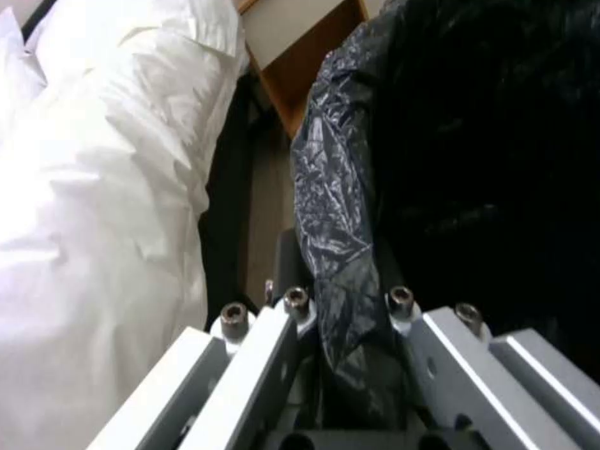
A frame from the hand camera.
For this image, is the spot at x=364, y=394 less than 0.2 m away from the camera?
Yes
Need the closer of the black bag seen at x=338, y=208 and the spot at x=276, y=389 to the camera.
spot at x=276, y=389
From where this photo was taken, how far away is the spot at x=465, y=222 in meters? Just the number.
0.200
